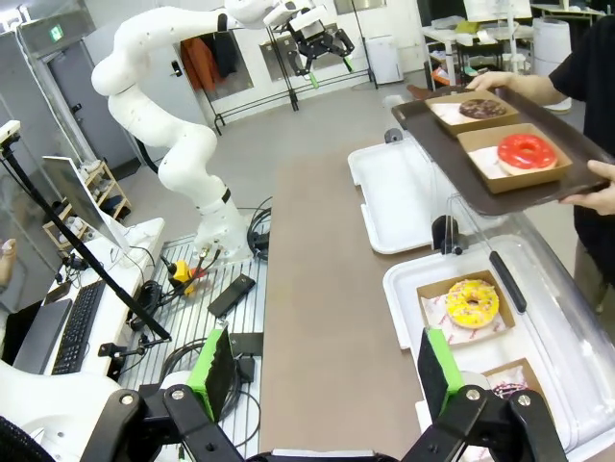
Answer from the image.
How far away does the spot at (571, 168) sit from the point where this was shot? 39.0 centimetres
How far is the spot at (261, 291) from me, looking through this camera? 96.5 centimetres
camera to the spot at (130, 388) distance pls 80.4 centimetres
